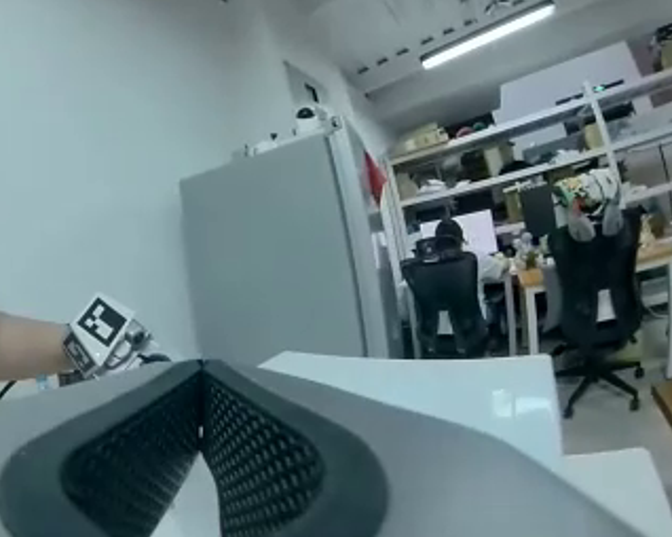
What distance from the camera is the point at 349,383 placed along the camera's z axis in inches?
18.95

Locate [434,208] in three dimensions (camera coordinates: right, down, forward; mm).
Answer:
(1109, -637, 3709)

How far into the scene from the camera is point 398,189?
10.696 ft

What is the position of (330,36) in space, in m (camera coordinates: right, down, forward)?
(0.087, -1.976, 2.432)

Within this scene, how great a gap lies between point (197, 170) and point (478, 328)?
1937 millimetres

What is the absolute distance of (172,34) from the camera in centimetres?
105.6

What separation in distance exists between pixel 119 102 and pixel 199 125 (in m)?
0.38

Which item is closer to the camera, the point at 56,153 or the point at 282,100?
the point at 56,153

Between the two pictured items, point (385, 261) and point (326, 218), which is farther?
point (385, 261)

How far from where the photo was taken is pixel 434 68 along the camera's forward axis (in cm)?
322.9

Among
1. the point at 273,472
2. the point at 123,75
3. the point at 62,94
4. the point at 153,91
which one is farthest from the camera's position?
the point at 153,91

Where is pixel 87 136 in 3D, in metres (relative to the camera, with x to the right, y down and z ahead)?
(-0.744, -0.400, 0.726)

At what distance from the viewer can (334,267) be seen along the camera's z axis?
82.5 centimetres

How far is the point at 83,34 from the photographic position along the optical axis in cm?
68.3

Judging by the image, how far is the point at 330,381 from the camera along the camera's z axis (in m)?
0.50

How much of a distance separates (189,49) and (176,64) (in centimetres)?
14.6

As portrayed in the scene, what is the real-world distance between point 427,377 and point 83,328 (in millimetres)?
451

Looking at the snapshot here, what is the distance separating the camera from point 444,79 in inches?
126.72

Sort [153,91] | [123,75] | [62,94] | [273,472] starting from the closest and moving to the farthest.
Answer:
[273,472]
[62,94]
[123,75]
[153,91]

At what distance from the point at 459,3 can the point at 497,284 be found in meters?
2.30

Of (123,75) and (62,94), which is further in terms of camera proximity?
(123,75)

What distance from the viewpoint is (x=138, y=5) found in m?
0.89

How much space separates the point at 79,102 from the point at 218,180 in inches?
21.42
